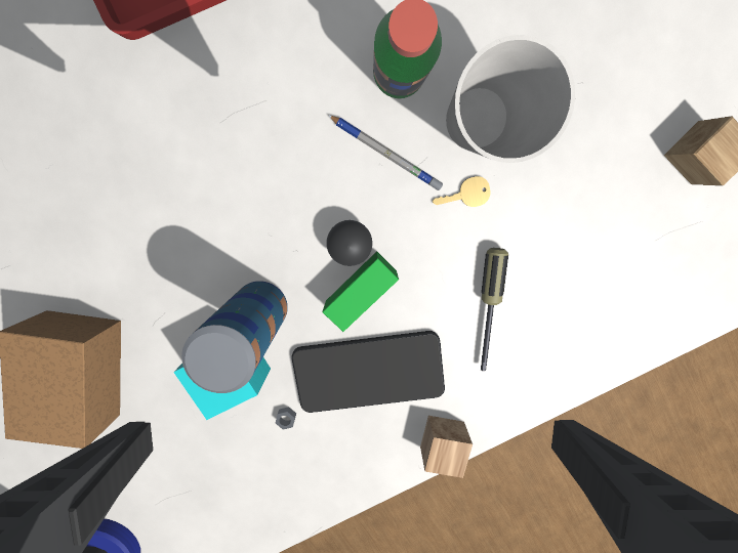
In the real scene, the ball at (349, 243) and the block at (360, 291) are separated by 4.6 centimetres, point to point.
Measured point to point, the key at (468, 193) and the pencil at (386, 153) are 8.6 centimetres apart.
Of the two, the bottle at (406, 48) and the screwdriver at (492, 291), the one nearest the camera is the bottle.
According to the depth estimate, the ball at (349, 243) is 37.7 centimetres from the camera.
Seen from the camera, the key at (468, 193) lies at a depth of 40.5 centimetres.
